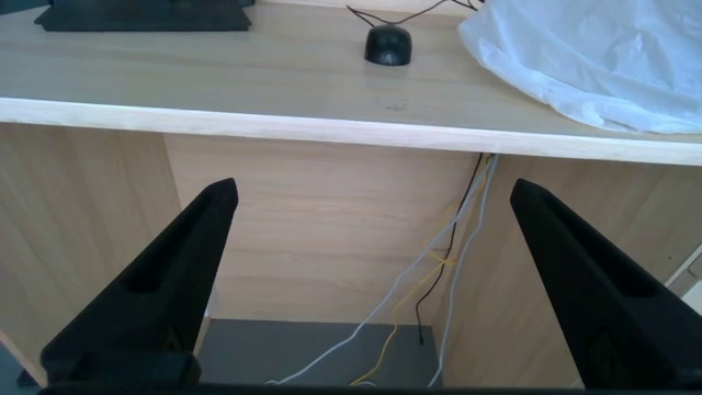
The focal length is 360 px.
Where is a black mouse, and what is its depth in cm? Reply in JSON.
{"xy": [388, 42], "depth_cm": 38.1}
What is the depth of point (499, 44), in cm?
33.1
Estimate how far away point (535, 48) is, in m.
0.307
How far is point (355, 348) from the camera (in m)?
1.116
